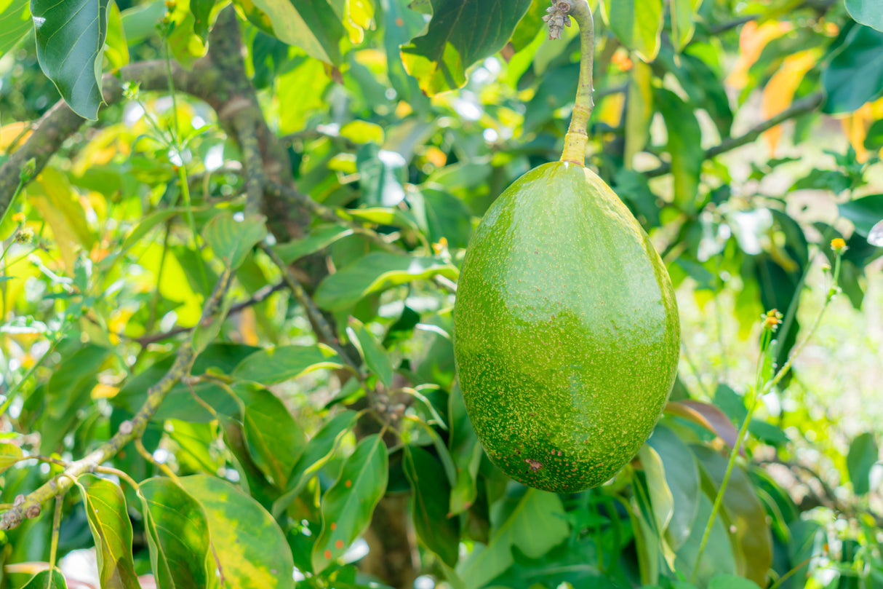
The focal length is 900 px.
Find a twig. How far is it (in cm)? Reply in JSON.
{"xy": [753, 132], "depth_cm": 72.7}
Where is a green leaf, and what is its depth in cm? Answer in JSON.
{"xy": [377, 277], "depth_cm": 52.4}
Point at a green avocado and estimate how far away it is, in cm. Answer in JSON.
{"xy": [562, 332], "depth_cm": 36.8}
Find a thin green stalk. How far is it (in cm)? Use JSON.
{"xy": [754, 404], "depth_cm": 43.2}
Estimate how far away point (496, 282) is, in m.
0.38
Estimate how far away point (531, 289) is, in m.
0.37
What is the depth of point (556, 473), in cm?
38.2
